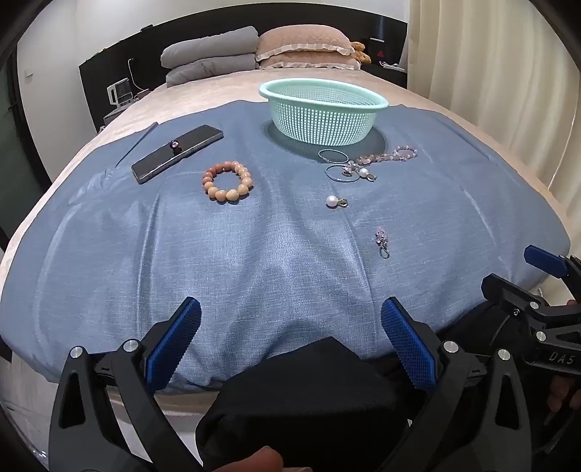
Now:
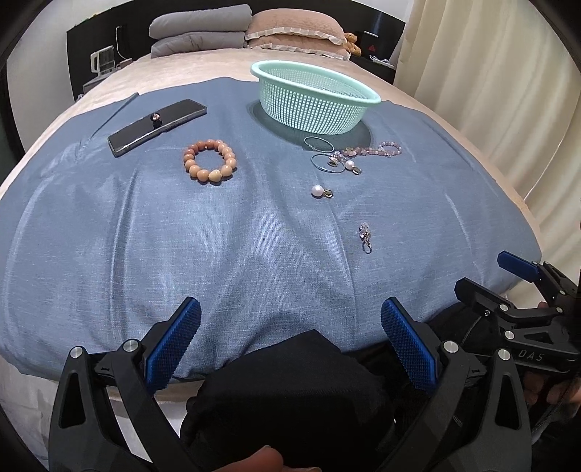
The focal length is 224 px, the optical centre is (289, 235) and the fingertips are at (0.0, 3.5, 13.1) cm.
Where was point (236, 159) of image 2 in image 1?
[251, 178]
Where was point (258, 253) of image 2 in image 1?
[273, 264]
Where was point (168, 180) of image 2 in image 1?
[189, 203]
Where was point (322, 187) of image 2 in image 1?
[336, 197]
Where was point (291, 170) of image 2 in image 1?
[305, 183]
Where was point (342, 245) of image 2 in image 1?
[358, 252]
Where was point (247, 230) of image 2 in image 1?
[263, 244]
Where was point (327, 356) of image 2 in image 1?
[340, 362]
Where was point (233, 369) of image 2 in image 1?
[249, 374]
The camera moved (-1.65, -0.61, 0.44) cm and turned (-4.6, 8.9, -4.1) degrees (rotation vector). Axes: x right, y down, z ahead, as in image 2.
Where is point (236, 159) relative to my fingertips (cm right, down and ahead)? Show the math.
In image 1: (251, 178)
Lens distortion: too large to triangulate
Depth ≈ 23.0 cm
Right of the camera ≈ -5.8 cm
Down from the camera ≈ -8.4 cm
From the fingertips = (right, down, depth) - fingertips = (-5.8, -8.4, 23.0) - (0.0, 3.5, 13.1) = (-5.8, -11.9, 9.9) cm
If I closed now, would that point be between the fingertips? no
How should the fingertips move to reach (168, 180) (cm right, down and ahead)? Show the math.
In image 1: (189, 203)
Lens distortion: too large to triangulate
Depth ≈ 19.8 cm
Right of the camera ≈ -12.2 cm
Down from the camera ≈ -5.6 cm
From the fingertips = (right, down, depth) - fingertips = (-12.2, -5.6, 19.8) - (0.0, 3.5, 13.1) = (-12.2, -9.1, 6.7) cm
If I closed now, would that point be between the fingertips? no
